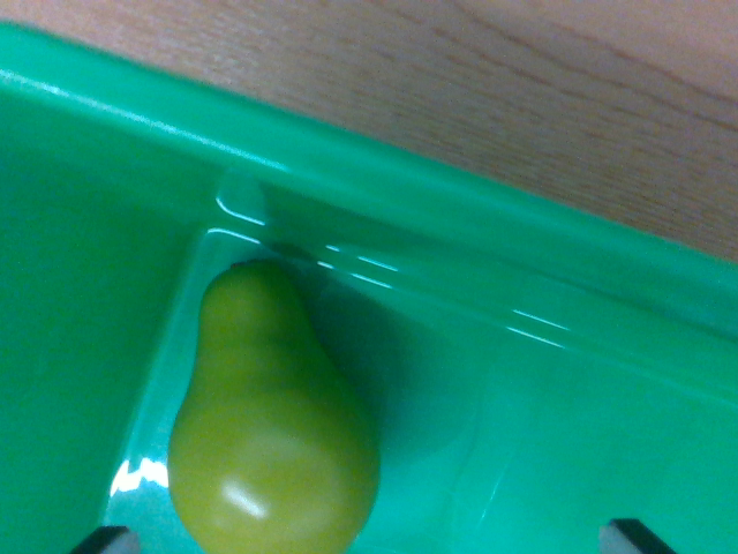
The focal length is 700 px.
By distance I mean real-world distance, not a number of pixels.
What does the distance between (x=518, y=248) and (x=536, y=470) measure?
0.514ft

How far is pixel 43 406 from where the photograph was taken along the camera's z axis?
0.669 feet

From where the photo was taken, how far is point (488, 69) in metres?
0.248

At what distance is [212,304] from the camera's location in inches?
9.03

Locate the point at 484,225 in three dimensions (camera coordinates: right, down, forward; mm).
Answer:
(19, -10, 123)

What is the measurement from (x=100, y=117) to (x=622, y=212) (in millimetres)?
186

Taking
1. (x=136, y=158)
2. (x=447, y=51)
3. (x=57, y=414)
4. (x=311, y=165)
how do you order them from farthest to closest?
(x=447, y=51) → (x=57, y=414) → (x=136, y=158) → (x=311, y=165)

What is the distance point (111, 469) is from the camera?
0.852 feet

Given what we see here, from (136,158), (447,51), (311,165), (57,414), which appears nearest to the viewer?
(311,165)

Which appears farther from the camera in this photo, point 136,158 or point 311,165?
point 136,158

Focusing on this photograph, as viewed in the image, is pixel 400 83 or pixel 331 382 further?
pixel 400 83

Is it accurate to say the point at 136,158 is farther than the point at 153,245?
No

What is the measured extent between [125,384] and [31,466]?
4.3 centimetres

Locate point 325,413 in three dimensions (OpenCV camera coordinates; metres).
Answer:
(-0.014, 0.038, 0.206)

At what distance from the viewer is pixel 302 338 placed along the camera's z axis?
0.740 ft

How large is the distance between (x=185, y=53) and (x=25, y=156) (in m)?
0.111

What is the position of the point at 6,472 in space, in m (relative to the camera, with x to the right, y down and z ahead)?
(-0.102, 0.052, 0.198)

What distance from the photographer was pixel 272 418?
0.201 meters

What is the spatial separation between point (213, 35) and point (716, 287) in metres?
0.193

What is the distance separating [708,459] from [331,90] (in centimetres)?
18.9

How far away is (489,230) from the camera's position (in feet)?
0.406

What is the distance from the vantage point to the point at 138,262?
22.4 centimetres

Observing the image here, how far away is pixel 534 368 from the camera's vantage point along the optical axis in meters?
0.255
